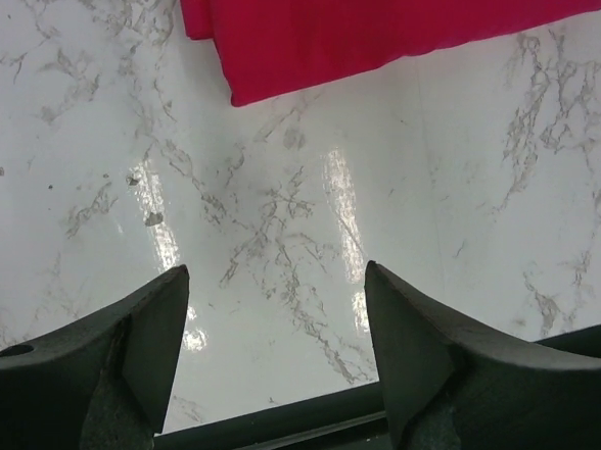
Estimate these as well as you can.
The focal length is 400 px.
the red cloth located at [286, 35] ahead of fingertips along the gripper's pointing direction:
12.0 centimetres
